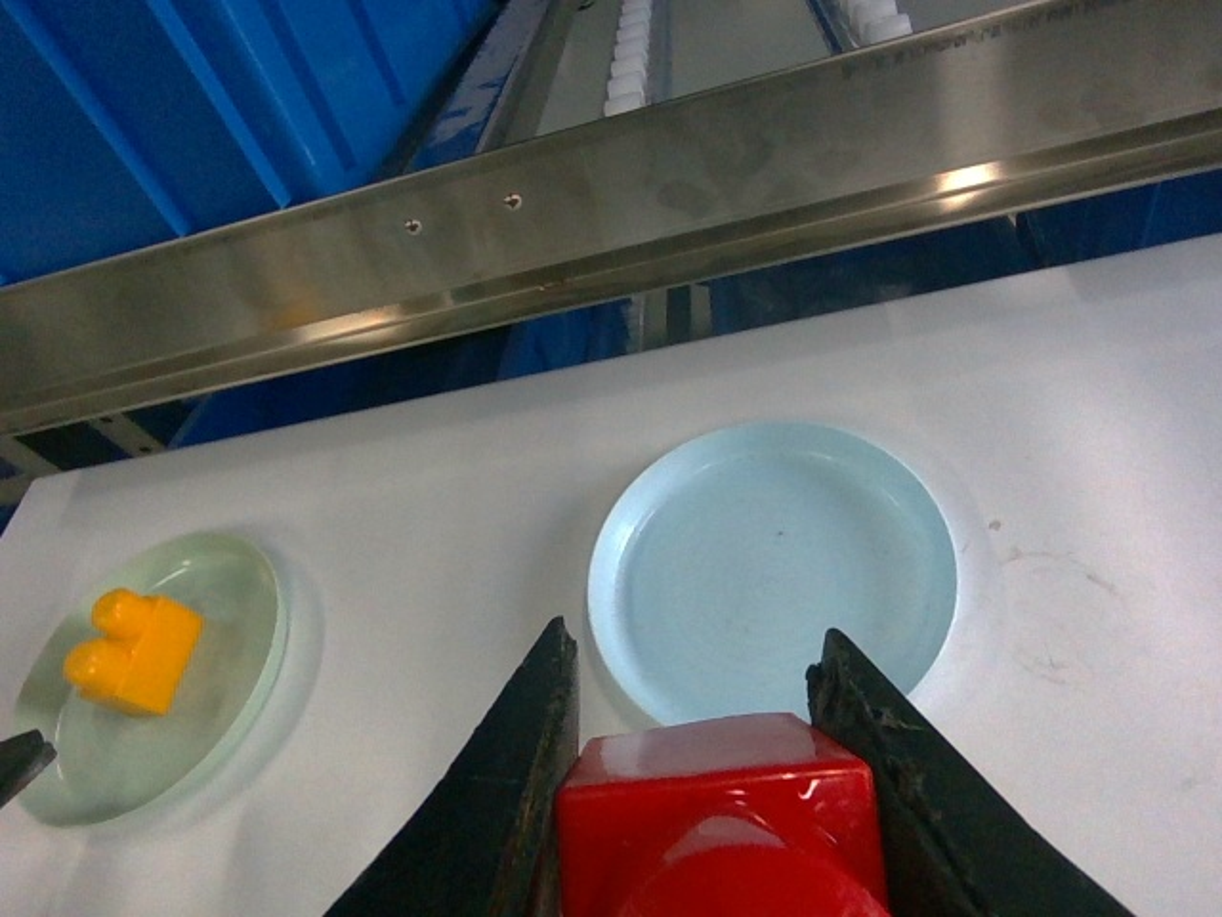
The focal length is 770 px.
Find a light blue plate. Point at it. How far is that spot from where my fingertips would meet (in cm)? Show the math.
Where the fingertips would meet: pixel (691, 646), depth ≈ 10.1 cm
Light blue plate: pixel (774, 562), depth ≈ 39.9 cm
Forward = object depth − fingertip depth = 39.9 − 10.1 = 29.8 cm
Right of the fingertips ≈ 6.9 cm
Down from the fingertips ≈ 2.3 cm
Straight-line distance = √(forward² + right² + down²) = √(29.8² + 6.9² + 2.3²) = 30.7 cm
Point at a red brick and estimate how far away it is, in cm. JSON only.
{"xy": [724, 824], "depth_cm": 7.0}
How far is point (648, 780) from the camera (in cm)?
7.5
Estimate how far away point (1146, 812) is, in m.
0.299
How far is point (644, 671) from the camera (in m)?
0.378
